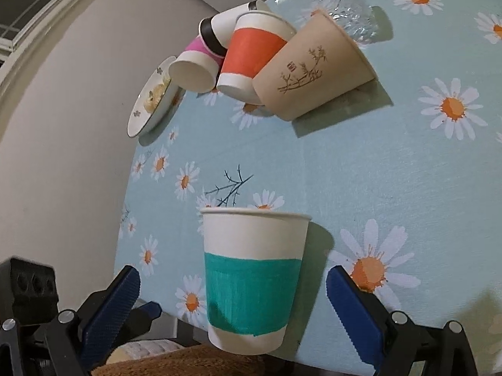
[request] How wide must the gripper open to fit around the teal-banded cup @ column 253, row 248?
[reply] 0.059 m
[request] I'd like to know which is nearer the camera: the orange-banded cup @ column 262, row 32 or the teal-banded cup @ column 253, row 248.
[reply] the teal-banded cup
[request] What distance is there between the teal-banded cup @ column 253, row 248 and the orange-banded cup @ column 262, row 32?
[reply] 0.199 m
